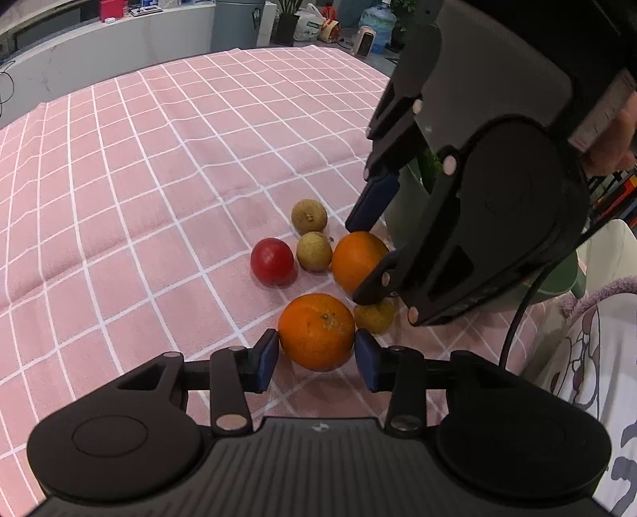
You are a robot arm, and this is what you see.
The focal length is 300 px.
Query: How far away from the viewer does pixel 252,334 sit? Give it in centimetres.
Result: 17.3
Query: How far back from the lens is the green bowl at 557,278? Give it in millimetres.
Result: 176
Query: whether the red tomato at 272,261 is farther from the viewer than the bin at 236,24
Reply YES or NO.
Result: NO
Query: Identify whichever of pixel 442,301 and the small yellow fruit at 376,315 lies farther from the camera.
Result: small yellow fruit at 376,315
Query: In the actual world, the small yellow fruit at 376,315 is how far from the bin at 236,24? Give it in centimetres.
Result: 150.9
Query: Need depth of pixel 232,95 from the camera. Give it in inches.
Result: 12.3
